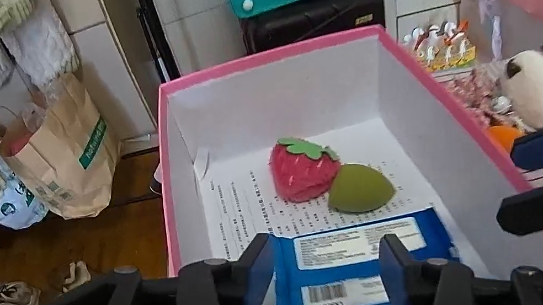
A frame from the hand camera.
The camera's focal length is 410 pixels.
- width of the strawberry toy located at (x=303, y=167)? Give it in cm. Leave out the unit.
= 5.6
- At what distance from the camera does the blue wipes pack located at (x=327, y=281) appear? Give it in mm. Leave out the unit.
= 264
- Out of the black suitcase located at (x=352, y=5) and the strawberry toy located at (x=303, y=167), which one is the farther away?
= black suitcase
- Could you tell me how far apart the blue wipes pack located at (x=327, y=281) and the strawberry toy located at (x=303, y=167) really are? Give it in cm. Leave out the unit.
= 10.8
